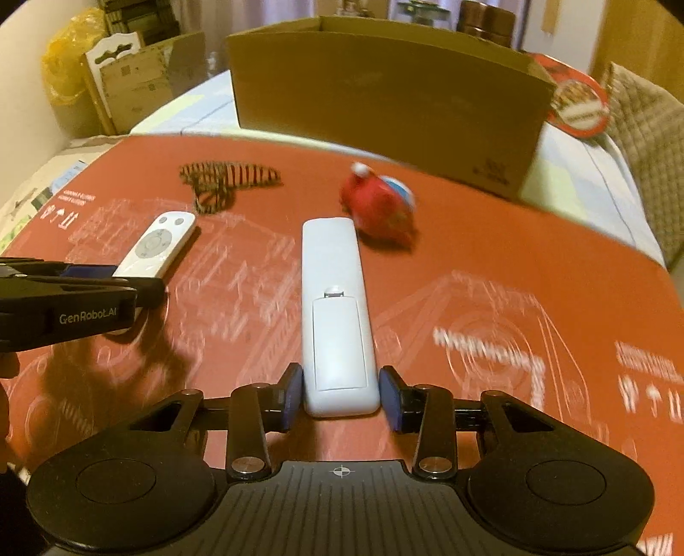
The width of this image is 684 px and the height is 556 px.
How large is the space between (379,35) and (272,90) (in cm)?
21.4

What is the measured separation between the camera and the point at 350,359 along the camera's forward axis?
143mm

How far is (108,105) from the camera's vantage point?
89.4 centimetres

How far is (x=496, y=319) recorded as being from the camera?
0.19 metres

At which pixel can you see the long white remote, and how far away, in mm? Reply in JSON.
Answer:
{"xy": [336, 319], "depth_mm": 159}

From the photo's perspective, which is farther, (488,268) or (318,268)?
(488,268)

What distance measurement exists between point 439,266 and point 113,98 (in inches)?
56.40

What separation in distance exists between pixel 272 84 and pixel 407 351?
297 millimetres

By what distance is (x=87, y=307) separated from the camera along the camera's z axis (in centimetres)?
10.4

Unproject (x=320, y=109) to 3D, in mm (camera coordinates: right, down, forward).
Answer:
(-21, -190, 287)

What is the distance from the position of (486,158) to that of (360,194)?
0.456ft

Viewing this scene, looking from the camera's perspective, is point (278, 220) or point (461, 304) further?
point (278, 220)

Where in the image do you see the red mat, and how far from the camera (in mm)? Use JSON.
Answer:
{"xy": [492, 274], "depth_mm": 216}

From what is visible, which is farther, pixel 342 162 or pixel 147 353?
pixel 342 162

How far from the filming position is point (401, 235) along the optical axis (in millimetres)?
218

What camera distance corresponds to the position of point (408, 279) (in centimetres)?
21.2

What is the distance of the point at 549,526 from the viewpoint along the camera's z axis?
0.03m

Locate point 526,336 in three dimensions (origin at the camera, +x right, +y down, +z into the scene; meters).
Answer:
(0.122, 0.027, 0.185)

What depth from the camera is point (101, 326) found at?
114mm
